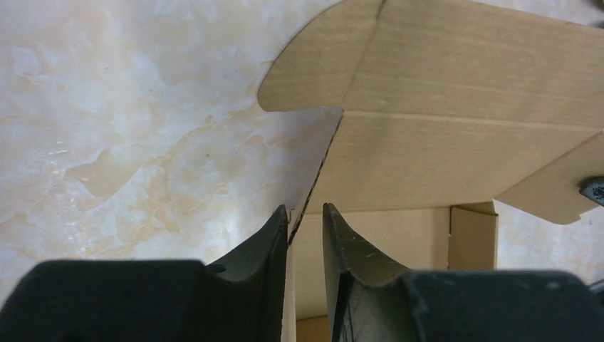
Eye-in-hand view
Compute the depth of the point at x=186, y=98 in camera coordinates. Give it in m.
Roughly 0.216 m from the viewpoint.

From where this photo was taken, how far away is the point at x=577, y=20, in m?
It's 0.321 m away.

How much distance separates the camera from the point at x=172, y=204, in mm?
About 222 mm.

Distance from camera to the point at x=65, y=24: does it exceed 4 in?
Yes

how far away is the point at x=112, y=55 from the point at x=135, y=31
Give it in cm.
Approximately 2.1 cm.

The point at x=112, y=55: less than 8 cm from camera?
No

